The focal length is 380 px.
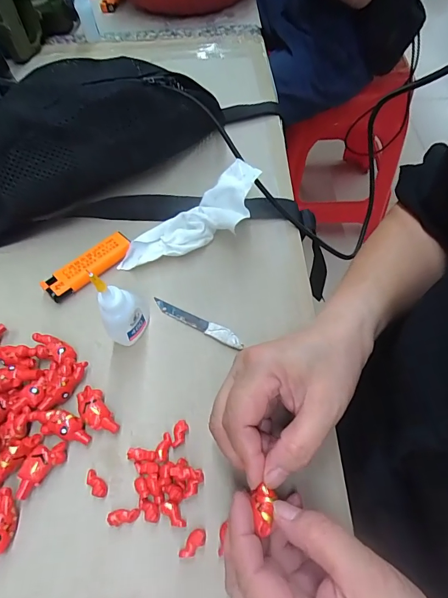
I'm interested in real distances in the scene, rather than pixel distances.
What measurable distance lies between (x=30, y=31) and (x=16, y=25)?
27 millimetres

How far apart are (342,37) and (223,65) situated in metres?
0.375

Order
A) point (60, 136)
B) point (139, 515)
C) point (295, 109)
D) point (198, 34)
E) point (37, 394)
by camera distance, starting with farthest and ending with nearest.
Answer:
point (295, 109), point (198, 34), point (60, 136), point (37, 394), point (139, 515)

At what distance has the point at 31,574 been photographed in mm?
228

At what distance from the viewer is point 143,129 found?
0.344 meters

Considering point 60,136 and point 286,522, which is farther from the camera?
point 60,136

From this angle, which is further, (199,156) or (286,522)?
(199,156)

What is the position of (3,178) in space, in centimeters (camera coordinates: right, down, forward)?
(-18.4, -10.0, 31.7)

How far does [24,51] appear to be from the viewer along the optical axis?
20.52 inches

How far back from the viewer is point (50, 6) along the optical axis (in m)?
0.561

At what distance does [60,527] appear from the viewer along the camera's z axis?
239mm

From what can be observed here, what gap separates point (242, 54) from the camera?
52.5 cm

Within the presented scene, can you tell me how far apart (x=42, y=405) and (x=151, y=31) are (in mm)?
576

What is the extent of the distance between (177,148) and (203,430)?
27.4cm

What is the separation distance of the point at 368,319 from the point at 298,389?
7.9 cm

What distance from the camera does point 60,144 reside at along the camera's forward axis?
32.1 centimetres

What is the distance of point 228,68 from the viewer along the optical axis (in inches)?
21.18

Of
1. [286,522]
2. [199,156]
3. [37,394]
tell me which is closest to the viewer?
[286,522]

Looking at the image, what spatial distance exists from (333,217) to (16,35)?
949 mm

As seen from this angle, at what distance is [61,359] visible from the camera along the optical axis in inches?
11.15

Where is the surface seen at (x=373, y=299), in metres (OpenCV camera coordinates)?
(0.107, 0.001, 0.274)

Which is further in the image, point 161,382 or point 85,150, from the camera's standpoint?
point 85,150

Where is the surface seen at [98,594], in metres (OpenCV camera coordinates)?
(-0.073, 0.171, 0.220)
